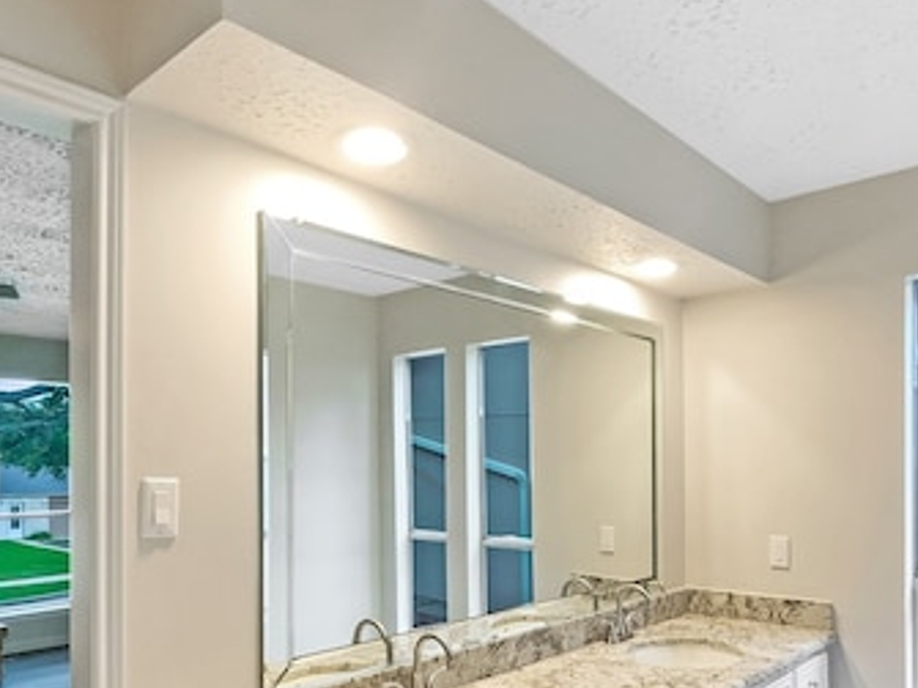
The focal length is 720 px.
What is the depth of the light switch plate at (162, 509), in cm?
148.9
